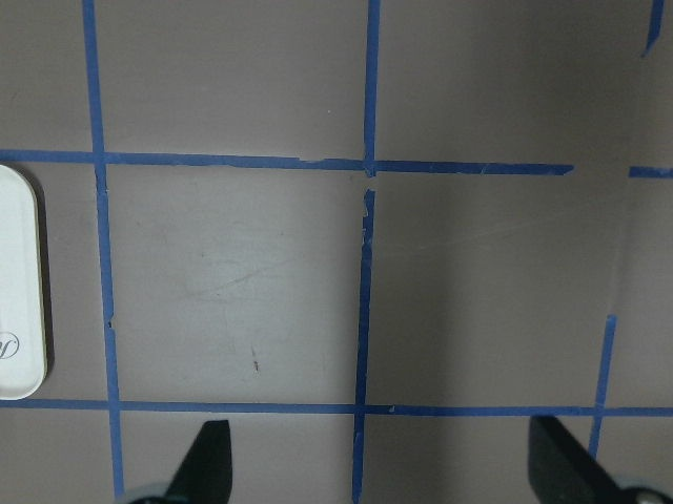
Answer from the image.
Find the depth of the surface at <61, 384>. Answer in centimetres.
The camera is 47.1cm from the surface at <61, 384>.
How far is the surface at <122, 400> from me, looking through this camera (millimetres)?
Looks like 476mm.
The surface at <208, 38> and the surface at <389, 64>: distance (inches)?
approx 6.1in
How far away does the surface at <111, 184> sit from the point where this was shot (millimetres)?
Close to 434mm.
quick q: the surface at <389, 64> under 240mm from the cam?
no
